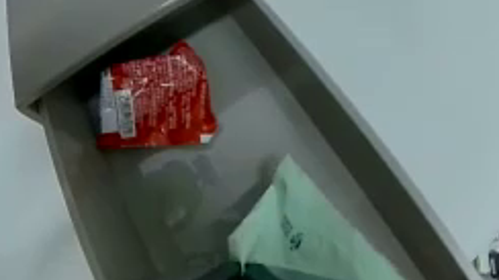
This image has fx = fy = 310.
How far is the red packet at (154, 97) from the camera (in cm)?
15.9
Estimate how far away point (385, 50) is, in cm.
17.6
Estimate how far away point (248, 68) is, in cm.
16.8
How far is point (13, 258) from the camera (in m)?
0.15
